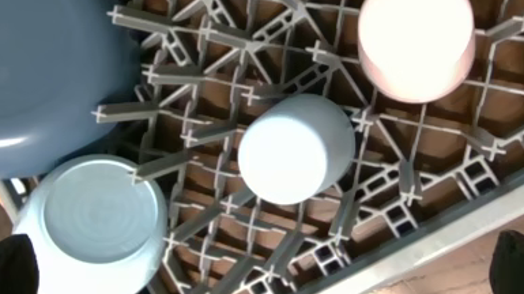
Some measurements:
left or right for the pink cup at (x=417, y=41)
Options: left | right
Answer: right
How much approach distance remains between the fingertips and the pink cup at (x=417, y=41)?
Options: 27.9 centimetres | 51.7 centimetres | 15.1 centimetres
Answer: 15.1 centimetres
